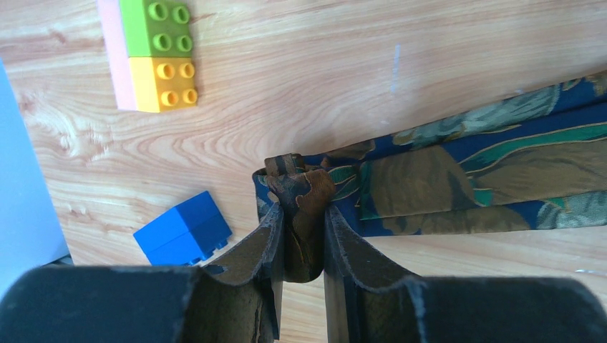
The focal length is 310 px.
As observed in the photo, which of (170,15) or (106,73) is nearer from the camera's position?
(170,15)

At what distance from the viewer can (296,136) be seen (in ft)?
0.607

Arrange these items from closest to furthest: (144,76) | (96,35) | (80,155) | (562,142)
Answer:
1. (562,142)
2. (144,76)
3. (96,35)
4. (80,155)

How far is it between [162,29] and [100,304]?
0.186 m

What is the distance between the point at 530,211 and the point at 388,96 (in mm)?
82

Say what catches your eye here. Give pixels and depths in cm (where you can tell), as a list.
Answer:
- blue block (182,230): 20.9 cm
- navy tie (458,179)

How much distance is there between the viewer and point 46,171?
1.109 ft

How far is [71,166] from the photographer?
0.311 meters

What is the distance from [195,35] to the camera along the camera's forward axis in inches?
7.66

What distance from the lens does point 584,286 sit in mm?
34

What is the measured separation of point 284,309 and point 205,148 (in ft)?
0.443

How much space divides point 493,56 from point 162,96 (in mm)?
174

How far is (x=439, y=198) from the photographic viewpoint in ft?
0.481

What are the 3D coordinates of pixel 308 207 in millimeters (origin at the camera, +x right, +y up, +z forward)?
(0, -13, 124)

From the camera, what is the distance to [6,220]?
378 millimetres

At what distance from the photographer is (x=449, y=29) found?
13.5cm

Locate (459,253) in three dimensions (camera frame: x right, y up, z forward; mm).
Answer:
(80, -42, 163)

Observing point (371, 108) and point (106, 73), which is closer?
point (371, 108)
